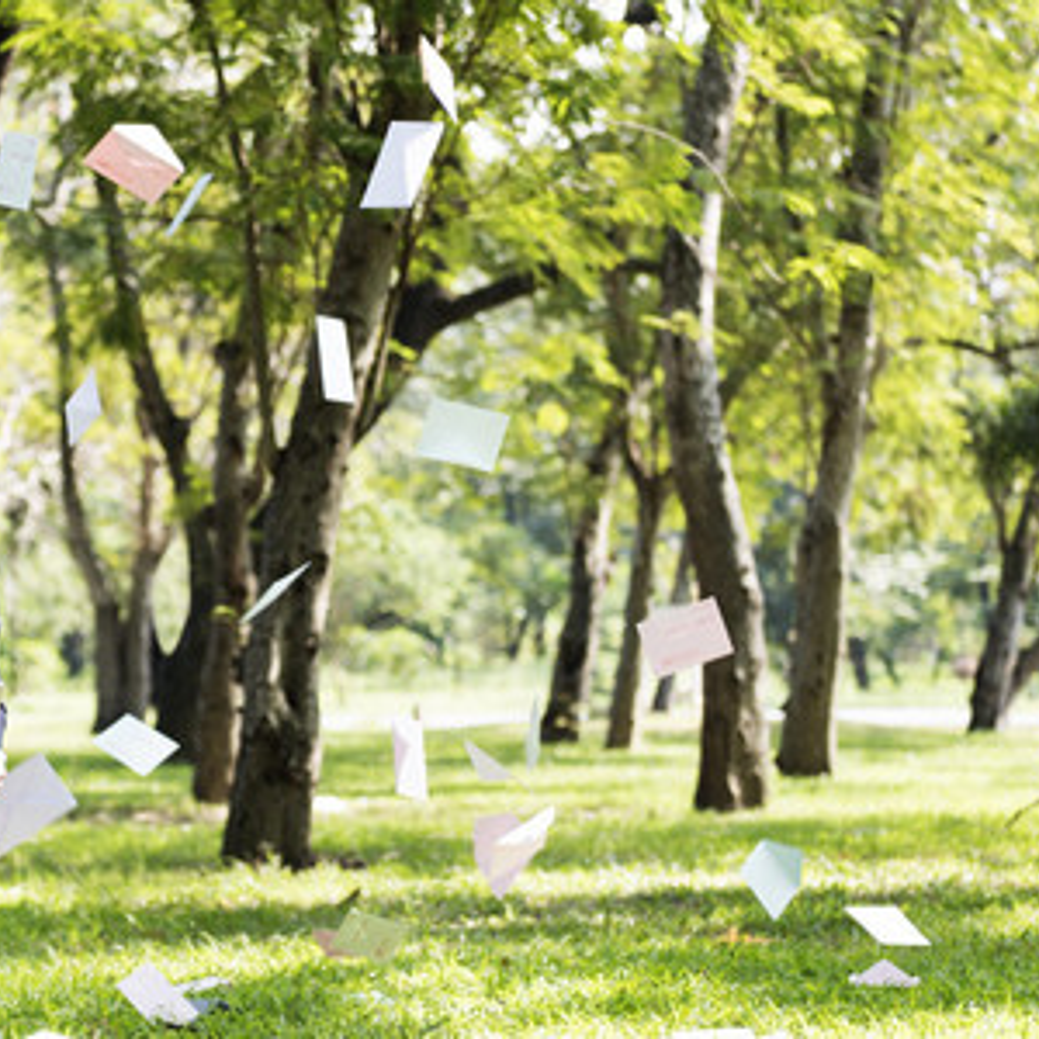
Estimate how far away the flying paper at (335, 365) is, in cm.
584.4
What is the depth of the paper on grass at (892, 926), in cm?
660.4
